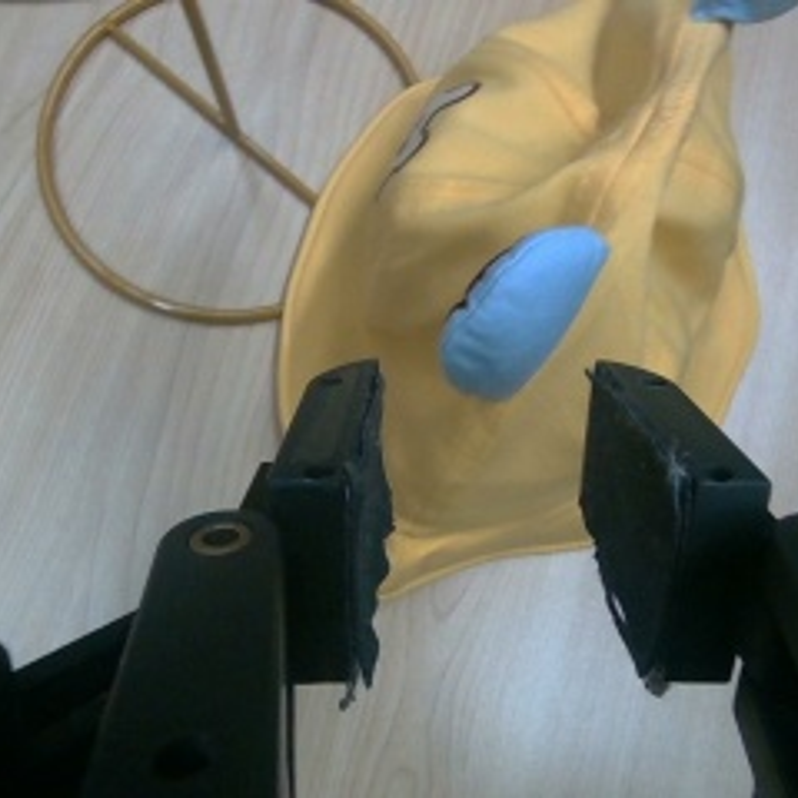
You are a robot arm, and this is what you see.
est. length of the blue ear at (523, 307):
4 centimeters.
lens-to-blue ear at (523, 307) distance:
14 centimeters.
